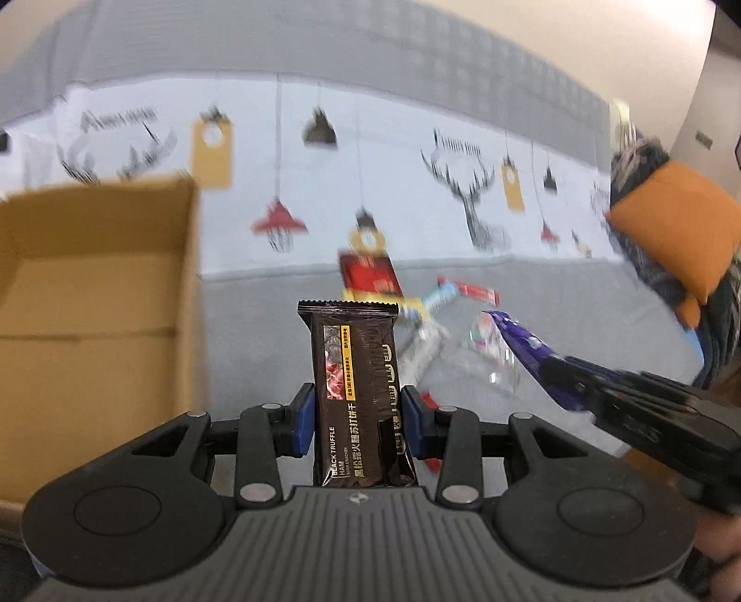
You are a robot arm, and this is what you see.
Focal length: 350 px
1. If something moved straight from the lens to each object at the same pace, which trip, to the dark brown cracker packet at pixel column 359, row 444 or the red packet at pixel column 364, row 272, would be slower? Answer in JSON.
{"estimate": "the red packet"}
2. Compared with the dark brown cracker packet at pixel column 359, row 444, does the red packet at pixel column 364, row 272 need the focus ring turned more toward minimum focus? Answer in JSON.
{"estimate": "no"}
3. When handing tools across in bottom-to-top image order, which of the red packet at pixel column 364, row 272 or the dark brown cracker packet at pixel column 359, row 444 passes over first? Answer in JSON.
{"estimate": "the dark brown cracker packet"}
